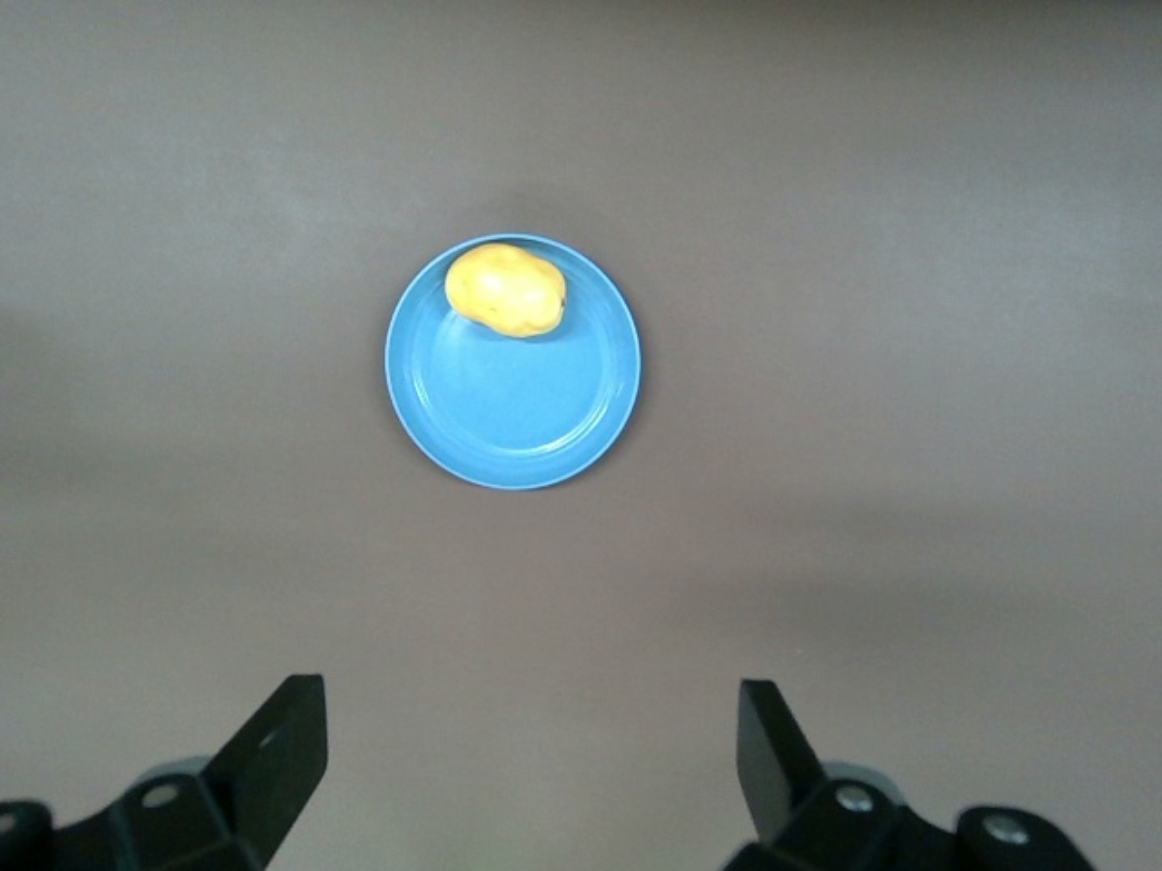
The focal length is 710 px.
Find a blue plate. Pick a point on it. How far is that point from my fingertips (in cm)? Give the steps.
Where the fingertips would meet: at (539, 694), depth ~ 16.4 cm
Blue plate: at (511, 412), depth ~ 57.3 cm
Ahead = object depth - fingertip depth = 57.3 - 16.4 = 40.9 cm
Right of the fingertips ~ -5.0 cm
Down from the fingertips ~ -8.1 cm
Distance = sqrt(ahead**2 + right**2 + down**2) = sqrt(40.9**2 + (-5.0)**2 + (-8.1)**2) = 42.0 cm
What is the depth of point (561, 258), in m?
0.547
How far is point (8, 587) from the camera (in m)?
0.607
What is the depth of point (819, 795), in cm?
10.7
